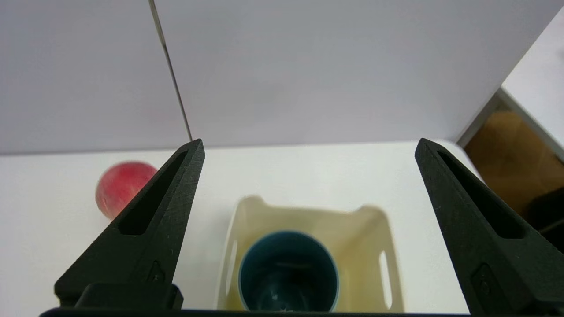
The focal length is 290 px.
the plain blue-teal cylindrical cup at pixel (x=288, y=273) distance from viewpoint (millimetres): 274
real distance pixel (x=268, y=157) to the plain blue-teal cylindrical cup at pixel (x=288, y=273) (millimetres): 195
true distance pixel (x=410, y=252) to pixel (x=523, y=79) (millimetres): 575
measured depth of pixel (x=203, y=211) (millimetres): 364
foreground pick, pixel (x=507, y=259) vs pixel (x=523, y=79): pixel (x=507, y=259)
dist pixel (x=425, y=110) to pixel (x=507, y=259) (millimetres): 403
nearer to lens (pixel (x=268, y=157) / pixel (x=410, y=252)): pixel (x=410, y=252)
